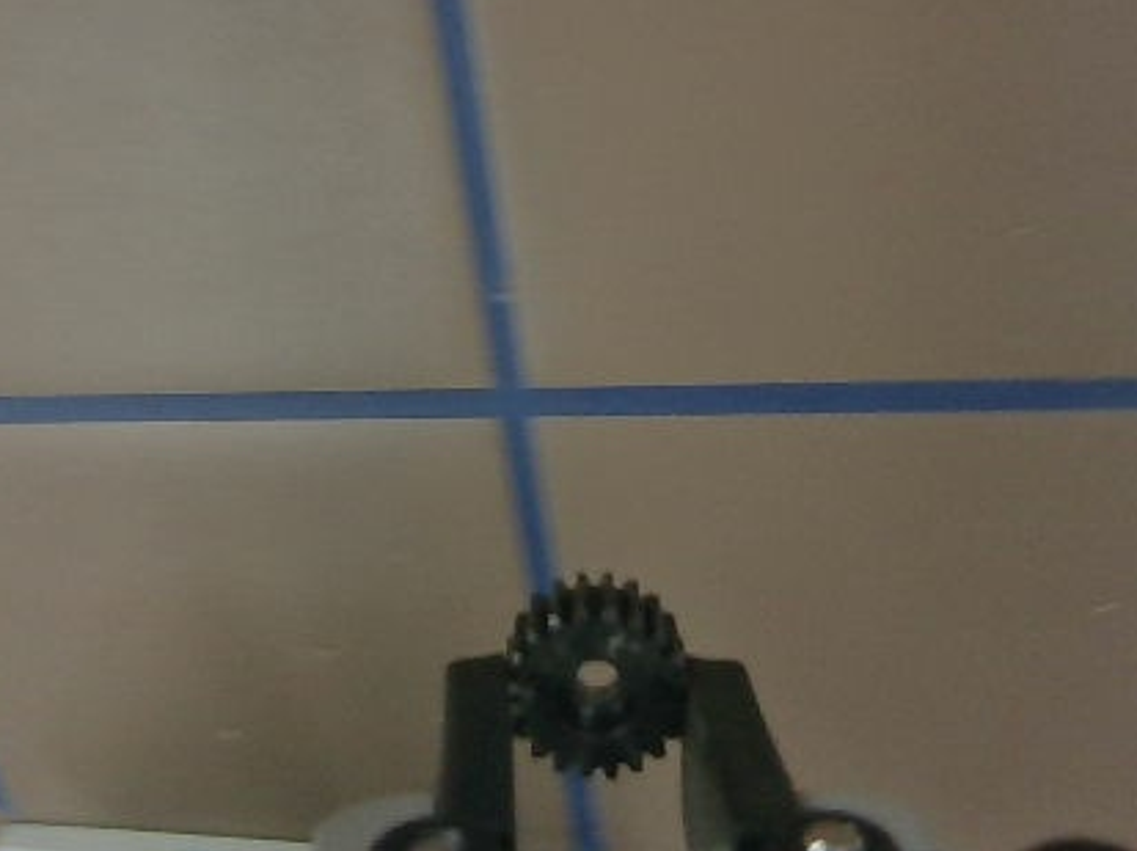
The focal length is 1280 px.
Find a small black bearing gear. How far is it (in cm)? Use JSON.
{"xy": [596, 654], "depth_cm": 14.6}
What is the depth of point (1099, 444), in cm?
36.2
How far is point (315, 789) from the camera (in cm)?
50.3
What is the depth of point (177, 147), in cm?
38.6
